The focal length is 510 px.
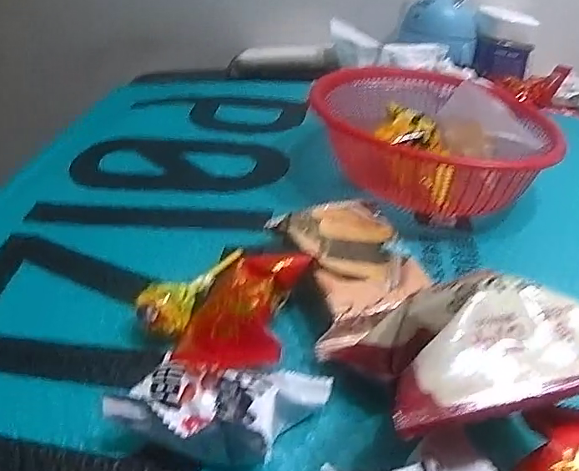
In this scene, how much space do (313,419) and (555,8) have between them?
0.592 m

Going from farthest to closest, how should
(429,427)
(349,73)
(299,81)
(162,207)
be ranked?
(299,81) > (349,73) > (162,207) > (429,427)

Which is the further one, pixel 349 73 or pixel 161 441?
pixel 349 73

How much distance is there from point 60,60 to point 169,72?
0.557 feet

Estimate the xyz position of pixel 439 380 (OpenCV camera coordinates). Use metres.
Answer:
(0.045, 0.043, 0.144)

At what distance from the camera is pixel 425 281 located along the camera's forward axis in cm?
23.7

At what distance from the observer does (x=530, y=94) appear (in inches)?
19.03

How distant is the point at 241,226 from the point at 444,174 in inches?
4.87

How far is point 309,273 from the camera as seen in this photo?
0.243 metres

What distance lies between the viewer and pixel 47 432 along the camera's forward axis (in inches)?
7.51

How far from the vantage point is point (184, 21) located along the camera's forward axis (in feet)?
1.960

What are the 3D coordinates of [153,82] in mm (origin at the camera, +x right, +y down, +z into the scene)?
(-157, -182, 564)

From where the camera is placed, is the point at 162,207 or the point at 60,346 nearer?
the point at 60,346

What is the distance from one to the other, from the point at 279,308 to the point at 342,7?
1.525 feet

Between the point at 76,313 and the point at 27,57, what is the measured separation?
0.544 meters

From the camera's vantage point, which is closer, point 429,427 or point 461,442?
point 429,427

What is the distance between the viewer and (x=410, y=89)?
408 millimetres

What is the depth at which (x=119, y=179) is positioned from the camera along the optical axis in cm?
36.6

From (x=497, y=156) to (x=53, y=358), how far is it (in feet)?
1.012

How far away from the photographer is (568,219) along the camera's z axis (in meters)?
0.329

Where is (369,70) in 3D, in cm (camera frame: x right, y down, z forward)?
(6.1, -13.5, 39.6)

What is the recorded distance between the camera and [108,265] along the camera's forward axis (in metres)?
0.283

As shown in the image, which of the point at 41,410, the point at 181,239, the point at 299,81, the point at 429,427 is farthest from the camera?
the point at 299,81
